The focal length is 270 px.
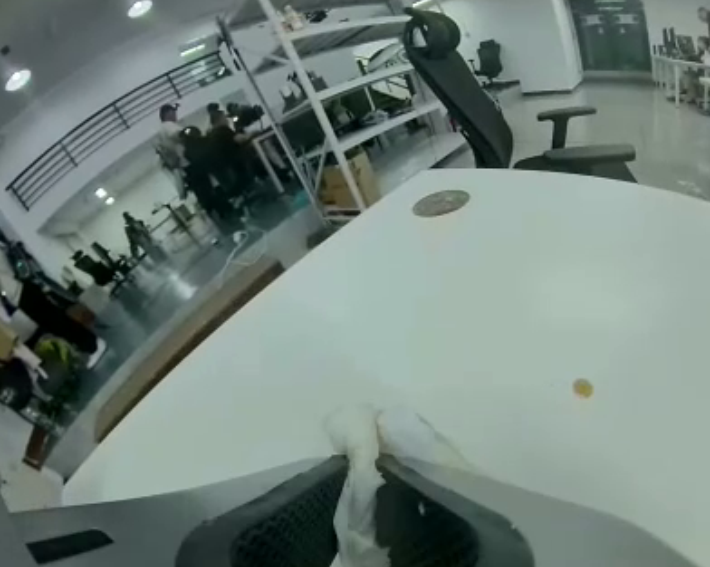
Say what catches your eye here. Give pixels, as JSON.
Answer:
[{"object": "smooth white table", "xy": [676, 301]}]

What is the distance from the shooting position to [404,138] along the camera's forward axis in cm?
338.9

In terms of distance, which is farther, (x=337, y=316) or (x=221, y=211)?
(x=221, y=211)

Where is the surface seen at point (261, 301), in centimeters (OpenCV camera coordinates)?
(-9.2, 1.7, 26.3)

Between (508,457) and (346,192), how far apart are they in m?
2.15

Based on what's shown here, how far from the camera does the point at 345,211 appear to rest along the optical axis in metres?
2.30

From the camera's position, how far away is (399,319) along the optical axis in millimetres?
169

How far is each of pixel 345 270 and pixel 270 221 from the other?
248.7 centimetres

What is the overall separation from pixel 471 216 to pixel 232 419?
0.25 m

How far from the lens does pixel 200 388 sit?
0.20 m

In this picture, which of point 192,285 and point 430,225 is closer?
point 430,225

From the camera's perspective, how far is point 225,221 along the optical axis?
321.7cm

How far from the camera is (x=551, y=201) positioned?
202mm

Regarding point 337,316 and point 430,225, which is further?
point 430,225

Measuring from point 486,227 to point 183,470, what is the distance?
0.29 meters

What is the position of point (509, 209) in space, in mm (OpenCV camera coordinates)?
(130, -66, 215)

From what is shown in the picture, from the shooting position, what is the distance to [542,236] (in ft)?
0.57

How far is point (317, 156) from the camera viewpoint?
86.37 inches
